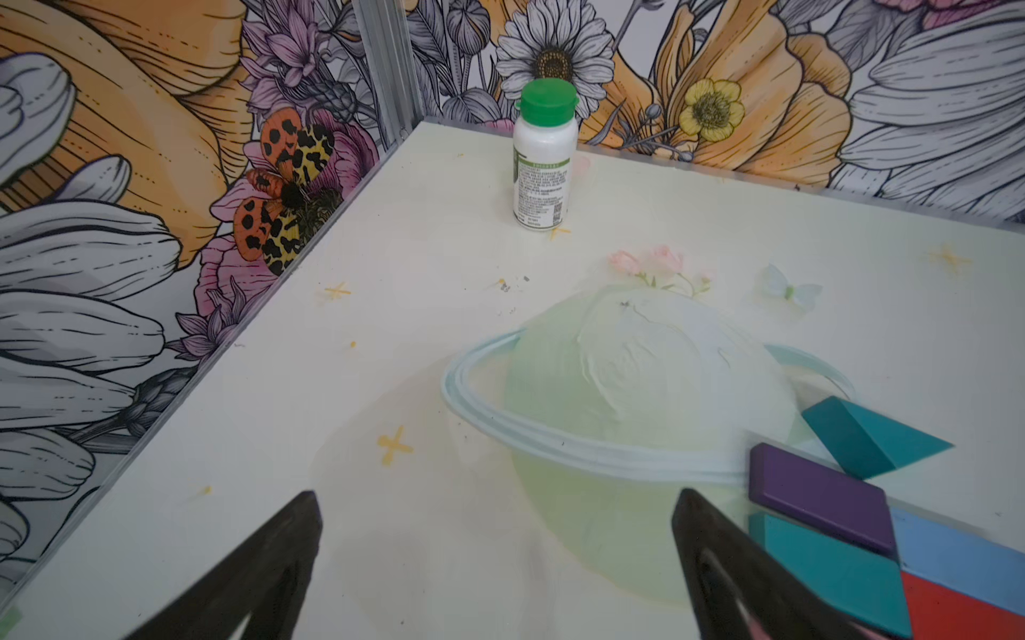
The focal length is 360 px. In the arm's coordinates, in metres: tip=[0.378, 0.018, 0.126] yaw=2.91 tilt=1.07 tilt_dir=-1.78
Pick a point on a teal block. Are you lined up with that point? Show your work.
Teal block: pixel (873, 445)
Spot straight below the gripper: (510, 545)
Offset right in the image ≈ 0.203 m
Offset up in the image ≈ 0.043 m
Image right, in the arm's axes = (cos(yaw), sin(yaw)) = (cos(2.91), sin(2.91)) = (-0.973, 0.230)
Image up, in the arm's axes = (-sin(yaw), cos(yaw)) = (-0.230, -0.973)
Move = offset right · image right + offset up · image up = 0.203 · (-0.973, 0.230) + 0.043 · (-0.230, -0.973) = (-0.207, 0.005) m
New position = tip + move = (0.378, 0.018) + (-0.207, 0.005) = (0.171, 0.023) m
Length of the move = √((-0.207)² + 0.005²) = 0.207 m
Lined up (within 0.02 m)? 0.207 ≥ 0.02, so no
